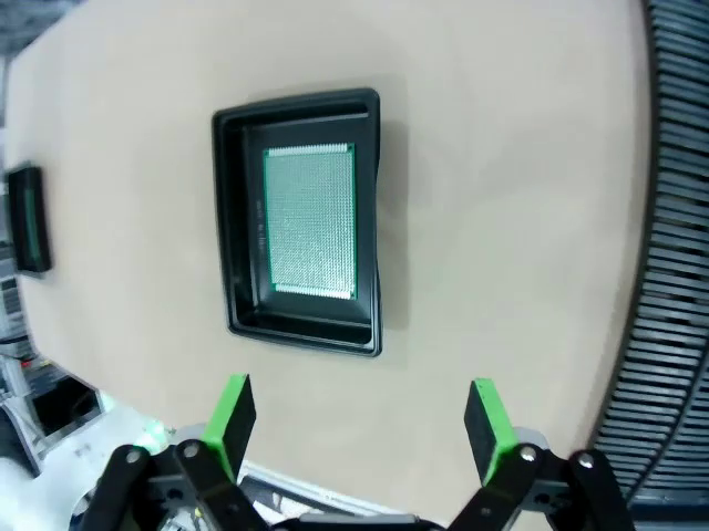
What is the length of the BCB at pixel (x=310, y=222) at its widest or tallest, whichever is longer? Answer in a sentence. I make the BCB at pixel (x=310, y=222) about 12.1 centimetres.
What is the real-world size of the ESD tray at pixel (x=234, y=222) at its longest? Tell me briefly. Somewhere around 18.9 centimetres.
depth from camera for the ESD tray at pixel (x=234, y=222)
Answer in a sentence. That's 31.5 centimetres.
